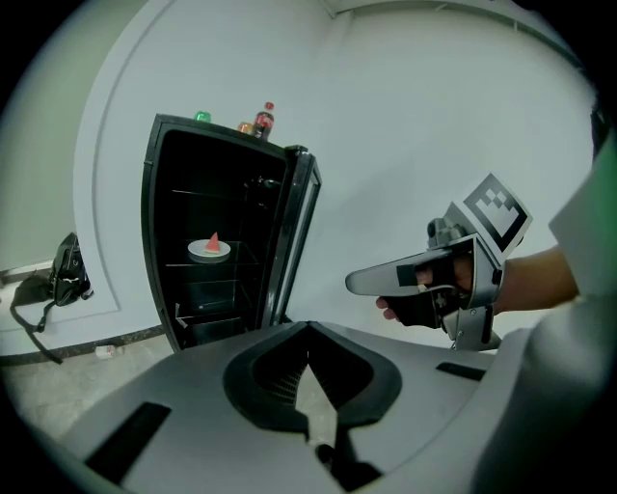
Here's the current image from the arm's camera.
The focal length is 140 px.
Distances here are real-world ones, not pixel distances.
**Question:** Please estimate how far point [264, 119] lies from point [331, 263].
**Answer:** The distance is about 75.5 cm.

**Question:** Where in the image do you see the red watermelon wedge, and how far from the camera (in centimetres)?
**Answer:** [209, 246], 46.7 cm

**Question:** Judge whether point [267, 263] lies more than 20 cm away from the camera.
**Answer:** yes

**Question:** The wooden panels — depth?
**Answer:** I don't see the wooden panels anywhere in the frame.

